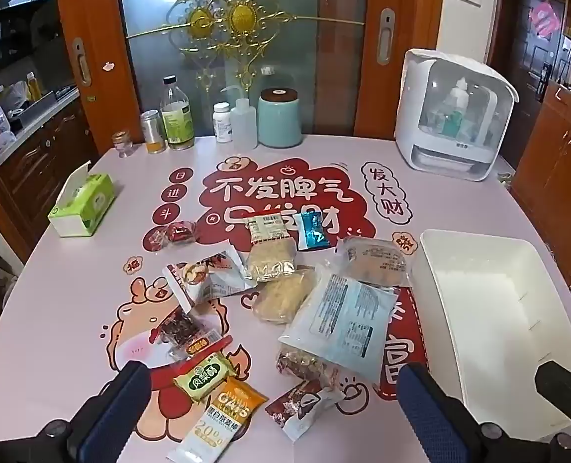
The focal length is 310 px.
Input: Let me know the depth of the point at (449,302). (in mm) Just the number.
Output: 423
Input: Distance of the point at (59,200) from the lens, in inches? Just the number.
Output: 18.0
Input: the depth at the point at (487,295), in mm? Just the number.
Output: 432
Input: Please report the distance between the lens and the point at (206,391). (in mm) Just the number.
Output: 309
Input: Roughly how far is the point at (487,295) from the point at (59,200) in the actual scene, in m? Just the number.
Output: 0.782
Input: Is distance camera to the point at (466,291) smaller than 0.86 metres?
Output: yep
